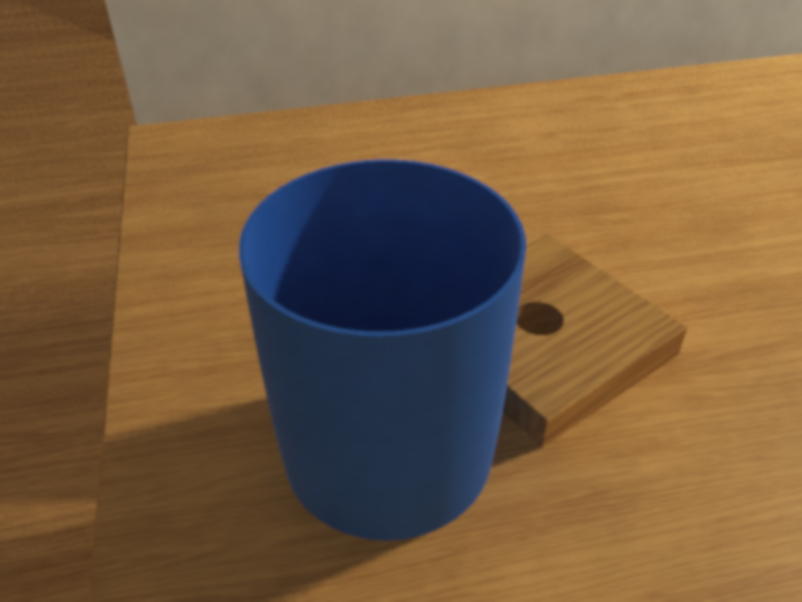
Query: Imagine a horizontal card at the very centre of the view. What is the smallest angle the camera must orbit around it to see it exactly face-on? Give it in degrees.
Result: 48
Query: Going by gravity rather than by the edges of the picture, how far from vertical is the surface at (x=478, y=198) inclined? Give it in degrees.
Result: 0
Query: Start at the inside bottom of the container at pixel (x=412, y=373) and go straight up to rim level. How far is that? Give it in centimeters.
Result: 14
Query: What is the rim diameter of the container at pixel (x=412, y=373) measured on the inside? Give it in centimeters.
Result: 12
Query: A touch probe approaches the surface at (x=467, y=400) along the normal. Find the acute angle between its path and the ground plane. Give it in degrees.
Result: 1
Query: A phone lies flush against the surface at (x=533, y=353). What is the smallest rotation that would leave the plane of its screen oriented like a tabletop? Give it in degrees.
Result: 0
